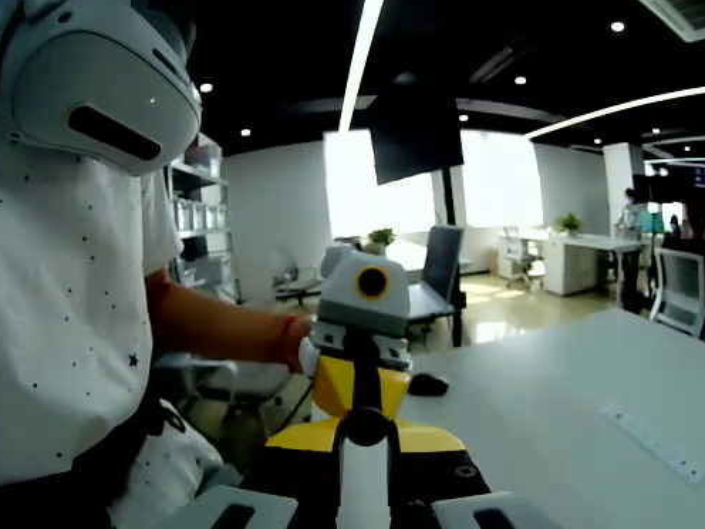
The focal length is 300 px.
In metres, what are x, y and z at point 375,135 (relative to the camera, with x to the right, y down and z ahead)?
(0.095, -0.534, 1.171)

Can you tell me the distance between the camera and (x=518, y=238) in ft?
13.093

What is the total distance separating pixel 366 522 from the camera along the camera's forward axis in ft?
0.997

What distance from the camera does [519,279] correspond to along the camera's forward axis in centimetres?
417.7

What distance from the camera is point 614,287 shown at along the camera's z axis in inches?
128.66

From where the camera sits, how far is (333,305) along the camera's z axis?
25.5cm

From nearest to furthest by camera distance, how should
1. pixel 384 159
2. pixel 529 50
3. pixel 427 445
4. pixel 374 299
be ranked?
1. pixel 427 445
2. pixel 374 299
3. pixel 384 159
4. pixel 529 50

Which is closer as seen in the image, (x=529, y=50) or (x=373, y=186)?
(x=529, y=50)

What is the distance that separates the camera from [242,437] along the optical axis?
1460mm

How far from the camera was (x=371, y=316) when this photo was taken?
25.4cm

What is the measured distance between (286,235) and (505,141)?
399.8 centimetres

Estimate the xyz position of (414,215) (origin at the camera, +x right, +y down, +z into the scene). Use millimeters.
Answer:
(911, -729, 4373)

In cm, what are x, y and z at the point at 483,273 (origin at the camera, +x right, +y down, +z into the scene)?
(226.0, 14.4, 486.5)

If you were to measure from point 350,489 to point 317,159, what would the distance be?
4265 mm

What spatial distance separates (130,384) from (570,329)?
1101 mm

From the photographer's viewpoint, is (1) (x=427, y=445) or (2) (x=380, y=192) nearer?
(1) (x=427, y=445)

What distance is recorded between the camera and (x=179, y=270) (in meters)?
1.803

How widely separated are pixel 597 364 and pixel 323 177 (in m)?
4.082

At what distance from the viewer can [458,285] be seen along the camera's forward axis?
1.005 meters

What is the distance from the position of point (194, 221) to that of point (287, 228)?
2135 mm

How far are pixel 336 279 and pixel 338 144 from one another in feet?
14.125

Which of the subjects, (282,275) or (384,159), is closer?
(384,159)

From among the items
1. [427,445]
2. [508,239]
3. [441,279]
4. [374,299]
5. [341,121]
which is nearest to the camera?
[427,445]
